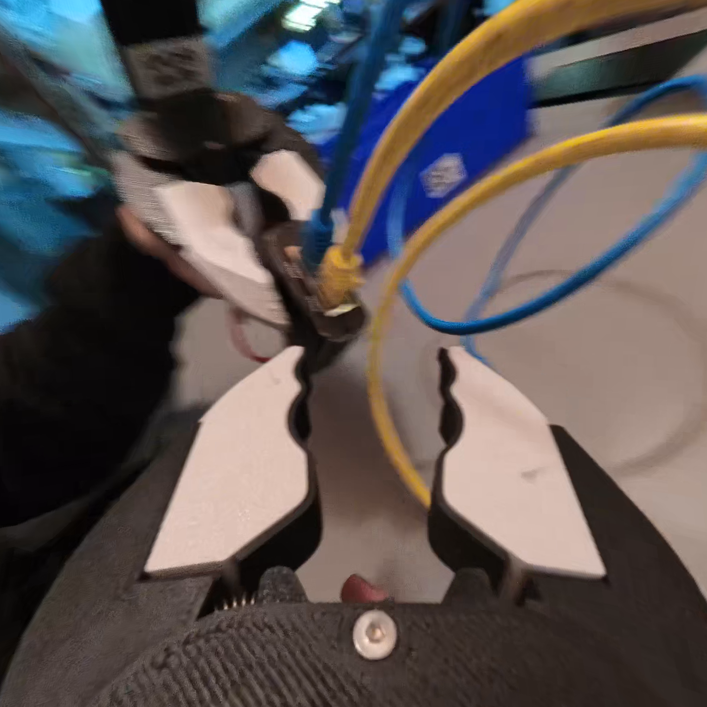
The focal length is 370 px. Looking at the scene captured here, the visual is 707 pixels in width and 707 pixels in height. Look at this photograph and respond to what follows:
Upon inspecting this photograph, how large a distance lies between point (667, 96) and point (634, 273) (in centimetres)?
25.2

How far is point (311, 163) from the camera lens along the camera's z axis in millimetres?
203

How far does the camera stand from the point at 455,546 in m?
0.067

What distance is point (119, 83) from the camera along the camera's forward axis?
5.008 meters

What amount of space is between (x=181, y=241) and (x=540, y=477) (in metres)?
0.167

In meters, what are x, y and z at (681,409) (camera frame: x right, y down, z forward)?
(0.151, 0.027, 0.161)

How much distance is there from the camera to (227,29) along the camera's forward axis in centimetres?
514.3

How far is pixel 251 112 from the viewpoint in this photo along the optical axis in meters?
0.213

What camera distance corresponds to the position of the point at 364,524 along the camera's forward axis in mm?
207

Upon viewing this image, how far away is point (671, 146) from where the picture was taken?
7.1cm

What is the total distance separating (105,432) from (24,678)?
32.0 centimetres

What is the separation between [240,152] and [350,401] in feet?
0.569

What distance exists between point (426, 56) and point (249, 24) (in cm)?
330.3

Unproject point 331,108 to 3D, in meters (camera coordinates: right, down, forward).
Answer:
(-0.208, -2.524, 4.095)

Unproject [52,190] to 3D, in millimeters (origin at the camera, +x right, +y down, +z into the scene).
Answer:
(-3965, -2113, 5368)

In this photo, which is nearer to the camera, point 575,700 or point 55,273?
point 575,700

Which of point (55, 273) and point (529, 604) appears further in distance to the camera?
point (55, 273)

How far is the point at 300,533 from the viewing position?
0.225ft

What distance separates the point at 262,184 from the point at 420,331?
16.2 centimetres

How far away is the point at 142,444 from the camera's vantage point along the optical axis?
1.353 ft
